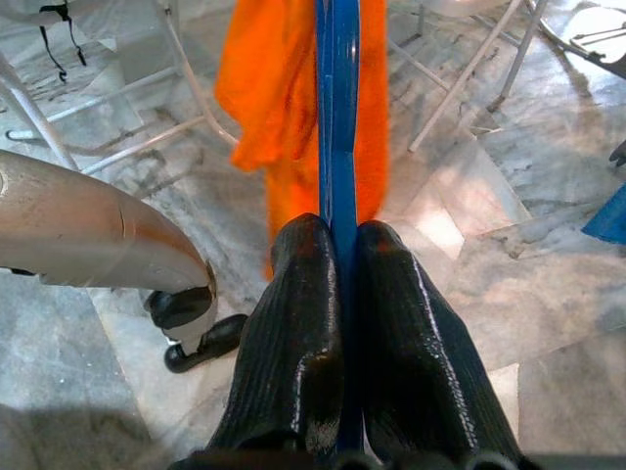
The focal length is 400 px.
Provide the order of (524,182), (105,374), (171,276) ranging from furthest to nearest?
(524,182) > (105,374) > (171,276)

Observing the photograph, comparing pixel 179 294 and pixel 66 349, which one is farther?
pixel 66 349

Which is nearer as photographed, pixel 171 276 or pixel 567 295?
pixel 171 276

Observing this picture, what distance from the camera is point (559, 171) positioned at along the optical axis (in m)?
1.089

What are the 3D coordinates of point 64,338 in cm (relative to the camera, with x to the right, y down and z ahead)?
(-52.7, 23.1, 83.7)

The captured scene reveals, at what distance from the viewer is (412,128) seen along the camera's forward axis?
115.8 centimetres

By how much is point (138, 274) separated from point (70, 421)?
567 millimetres

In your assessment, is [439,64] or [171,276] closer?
[171,276]

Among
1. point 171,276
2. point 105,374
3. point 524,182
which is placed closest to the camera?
point 171,276

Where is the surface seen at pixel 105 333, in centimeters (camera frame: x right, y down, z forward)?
(-44.0, 22.1, 83.8)

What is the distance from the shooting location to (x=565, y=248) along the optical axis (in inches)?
38.05

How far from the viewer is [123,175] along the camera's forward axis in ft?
3.463

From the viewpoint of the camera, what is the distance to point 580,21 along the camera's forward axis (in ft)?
4.764

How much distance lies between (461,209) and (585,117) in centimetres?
56.1

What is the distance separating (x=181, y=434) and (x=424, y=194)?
2.543 feet

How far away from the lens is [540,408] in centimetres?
78.5

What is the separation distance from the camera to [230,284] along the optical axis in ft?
2.956

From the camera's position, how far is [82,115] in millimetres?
1182

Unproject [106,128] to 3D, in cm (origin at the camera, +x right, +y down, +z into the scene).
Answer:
(-60.3, -29.3, 115.6)

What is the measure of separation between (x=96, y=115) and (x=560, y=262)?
4.368 ft

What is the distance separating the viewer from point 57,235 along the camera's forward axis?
29.7 centimetres

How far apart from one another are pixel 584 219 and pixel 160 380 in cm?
107.1

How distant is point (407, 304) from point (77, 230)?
0.315 metres
